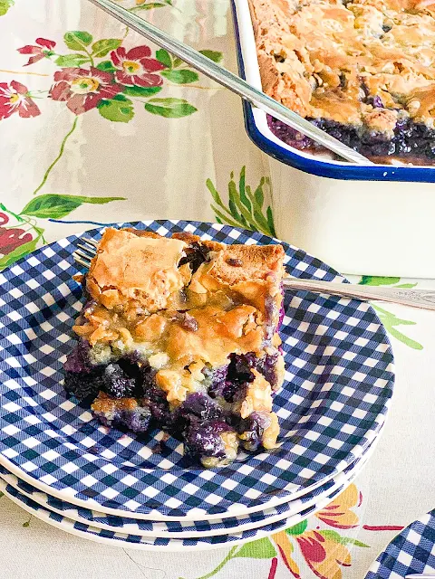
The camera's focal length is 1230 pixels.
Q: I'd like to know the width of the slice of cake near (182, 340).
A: I'd put it at 0.10 meters.
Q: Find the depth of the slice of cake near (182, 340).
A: 0.50 meters, roughly.
